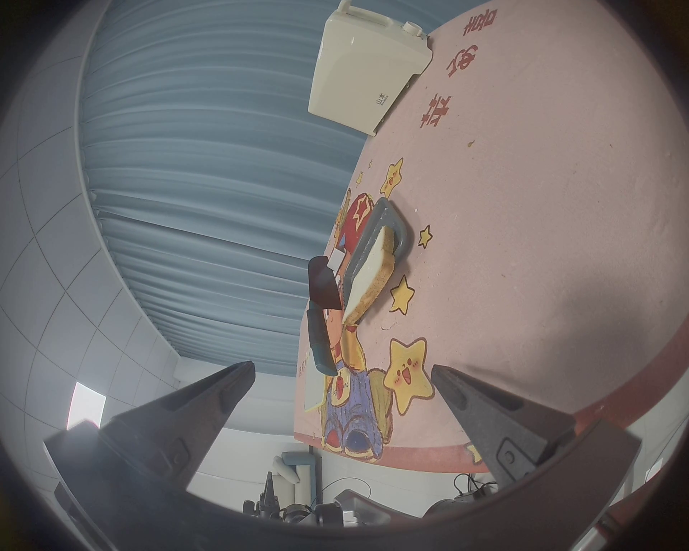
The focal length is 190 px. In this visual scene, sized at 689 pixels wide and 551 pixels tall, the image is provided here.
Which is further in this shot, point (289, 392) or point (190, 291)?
point (289, 392)

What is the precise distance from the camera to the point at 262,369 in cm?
301.6

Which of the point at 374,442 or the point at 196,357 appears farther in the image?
the point at 196,357

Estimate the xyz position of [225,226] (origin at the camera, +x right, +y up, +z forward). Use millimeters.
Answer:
(-765, 313, 1056)

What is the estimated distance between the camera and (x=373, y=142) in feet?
1.173

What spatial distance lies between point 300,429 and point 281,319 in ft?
4.685

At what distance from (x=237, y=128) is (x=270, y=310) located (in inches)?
59.07

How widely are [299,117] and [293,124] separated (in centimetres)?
4.5

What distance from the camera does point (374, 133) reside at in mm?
345

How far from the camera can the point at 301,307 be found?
170.5cm

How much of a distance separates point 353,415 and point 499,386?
194 millimetres

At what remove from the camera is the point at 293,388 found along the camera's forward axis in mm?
3217

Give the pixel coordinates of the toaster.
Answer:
(370, 65)

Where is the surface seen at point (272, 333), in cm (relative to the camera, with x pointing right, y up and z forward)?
(-85.1, -69.7, 206.8)

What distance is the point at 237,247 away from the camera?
46.55 inches

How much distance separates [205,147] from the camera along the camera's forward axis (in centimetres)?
71.1

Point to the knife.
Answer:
(320, 322)

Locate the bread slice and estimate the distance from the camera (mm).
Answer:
[370,276], 178 mm

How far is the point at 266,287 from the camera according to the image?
149.5 centimetres

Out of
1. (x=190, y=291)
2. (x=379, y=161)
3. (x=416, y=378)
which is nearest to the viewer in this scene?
(x=416, y=378)
